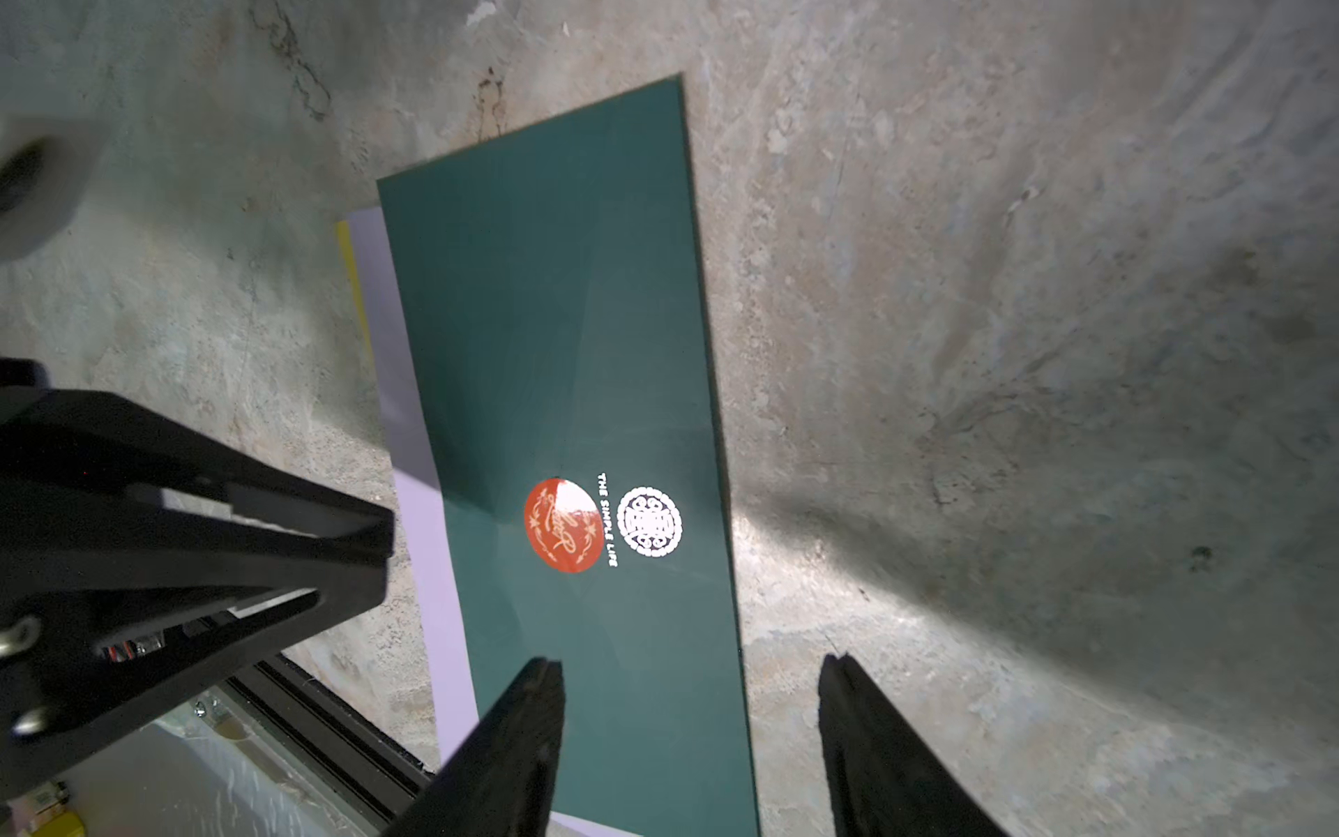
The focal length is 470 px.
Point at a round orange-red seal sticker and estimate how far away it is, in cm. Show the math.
Location: (561, 526)
Edge pixels: (538, 483), (589, 567)
Size in pixels = sqrt((589 - 538)^2 + (567 - 483)^2) = 98 px
Real size ≈ 3.2 cm
Depth = focal length * real size / size in pixels = 470 * 3.2 / 98 = 15.3 cm
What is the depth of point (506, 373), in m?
0.16
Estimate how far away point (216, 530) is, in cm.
11.5
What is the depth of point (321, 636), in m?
0.23
